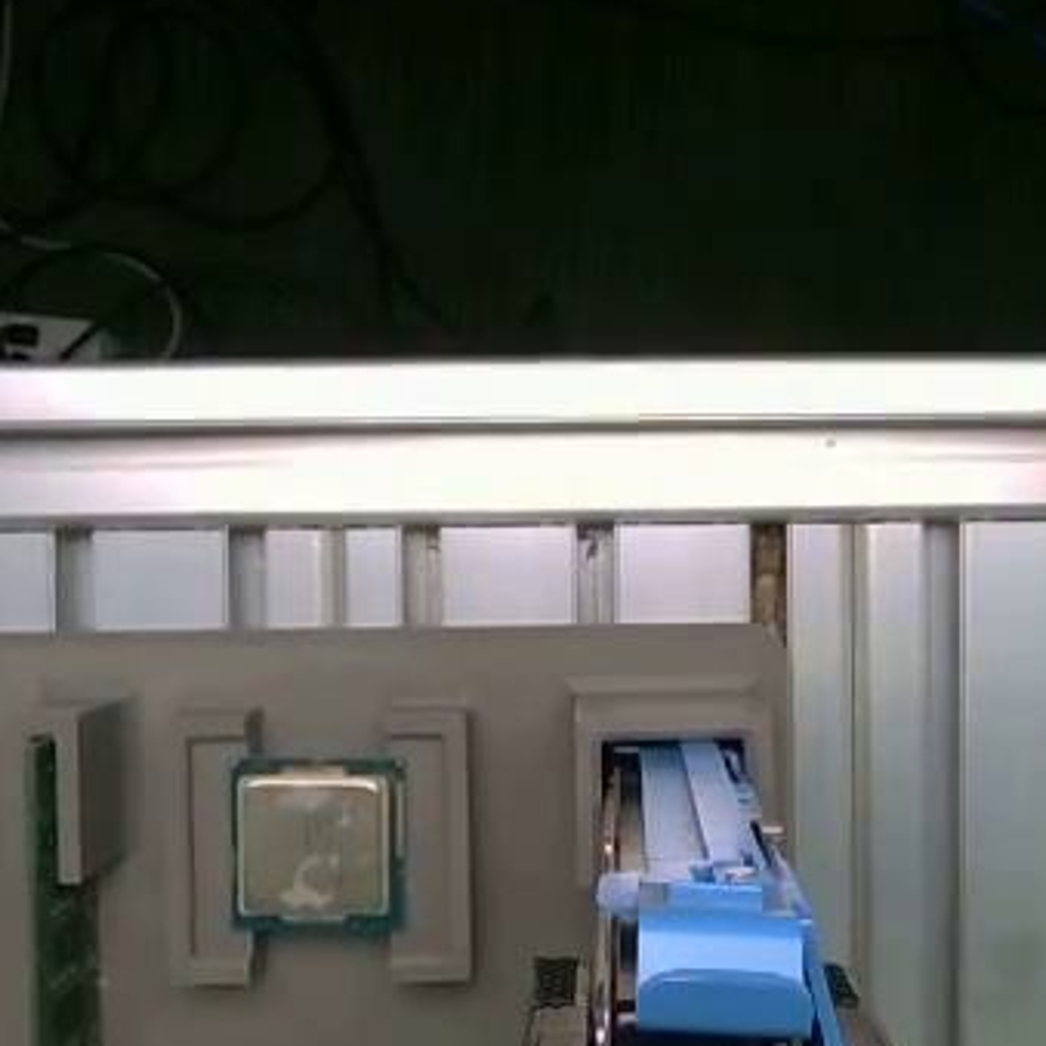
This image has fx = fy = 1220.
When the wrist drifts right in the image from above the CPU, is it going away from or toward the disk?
Toward.
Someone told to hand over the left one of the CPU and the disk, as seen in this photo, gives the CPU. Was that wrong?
No.
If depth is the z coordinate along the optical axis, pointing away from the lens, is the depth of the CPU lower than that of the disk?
No.
